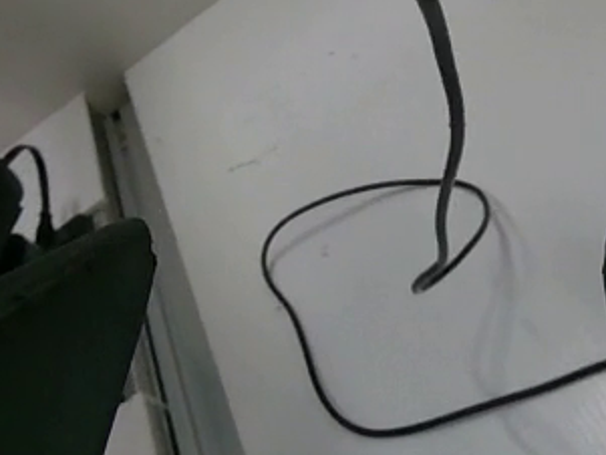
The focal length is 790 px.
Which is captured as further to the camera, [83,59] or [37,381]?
[83,59]

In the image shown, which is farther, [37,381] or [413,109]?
[413,109]

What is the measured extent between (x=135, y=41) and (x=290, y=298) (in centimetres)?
40.5

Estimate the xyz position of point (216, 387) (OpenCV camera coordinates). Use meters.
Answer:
(-0.044, 0.083, 0.437)

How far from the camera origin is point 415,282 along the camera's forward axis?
0.399 meters

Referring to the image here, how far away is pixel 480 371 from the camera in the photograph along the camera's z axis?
348 mm

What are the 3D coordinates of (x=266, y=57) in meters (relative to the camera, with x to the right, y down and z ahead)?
(-0.029, -0.137, 0.633)

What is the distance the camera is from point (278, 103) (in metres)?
0.578

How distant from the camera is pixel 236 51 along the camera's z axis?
2.191ft

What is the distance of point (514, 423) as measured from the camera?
324mm

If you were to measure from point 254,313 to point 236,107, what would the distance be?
0.686 feet

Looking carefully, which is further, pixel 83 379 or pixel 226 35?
pixel 226 35

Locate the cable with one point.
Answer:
(451, 87)

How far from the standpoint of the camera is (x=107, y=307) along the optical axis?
13.7 centimetres

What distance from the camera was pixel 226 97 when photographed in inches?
24.73

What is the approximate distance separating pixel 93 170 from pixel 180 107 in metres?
0.084

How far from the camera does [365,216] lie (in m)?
0.451

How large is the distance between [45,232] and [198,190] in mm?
117
